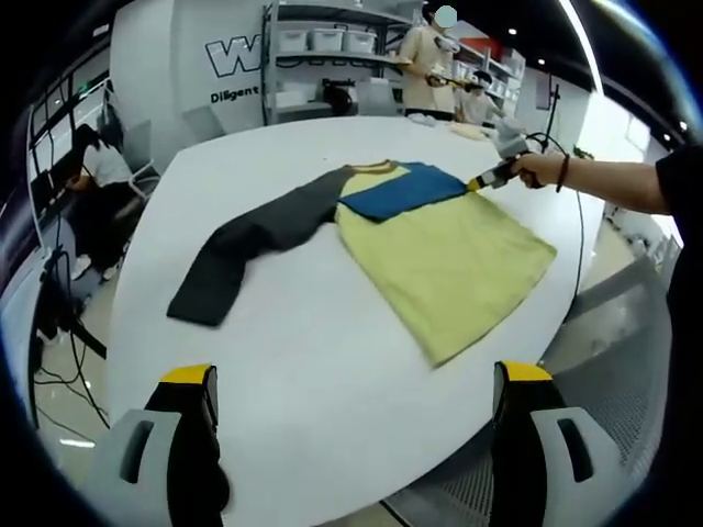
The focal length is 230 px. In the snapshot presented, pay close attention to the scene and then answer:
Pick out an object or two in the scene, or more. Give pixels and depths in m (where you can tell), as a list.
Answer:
- mesh chair (626, 329)
- blue sleeve (411, 189): 0.437 m
- round white table (298, 362): 0.196 m

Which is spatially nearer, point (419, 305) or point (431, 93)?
point (419, 305)

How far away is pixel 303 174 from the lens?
0.475m

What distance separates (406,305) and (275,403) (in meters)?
0.166

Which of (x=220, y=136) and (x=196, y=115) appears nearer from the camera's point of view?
(x=196, y=115)

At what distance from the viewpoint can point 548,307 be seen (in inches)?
9.81

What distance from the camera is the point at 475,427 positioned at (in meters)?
0.153

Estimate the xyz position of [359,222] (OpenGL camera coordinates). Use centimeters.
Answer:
(0.4, 6.2, -34.6)

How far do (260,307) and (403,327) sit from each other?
0.153 meters

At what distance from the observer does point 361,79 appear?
2.292 metres

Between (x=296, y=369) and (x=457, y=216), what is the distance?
0.353 m

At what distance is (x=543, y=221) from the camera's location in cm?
43.0

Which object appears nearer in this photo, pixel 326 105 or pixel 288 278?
pixel 288 278

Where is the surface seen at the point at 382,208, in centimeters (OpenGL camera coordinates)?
(4.2, 9.1, -37.3)

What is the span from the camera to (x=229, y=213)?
35.9 centimetres

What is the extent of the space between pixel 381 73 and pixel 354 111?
1173 mm

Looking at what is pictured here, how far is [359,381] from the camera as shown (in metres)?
0.188

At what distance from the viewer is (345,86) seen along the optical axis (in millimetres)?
2267
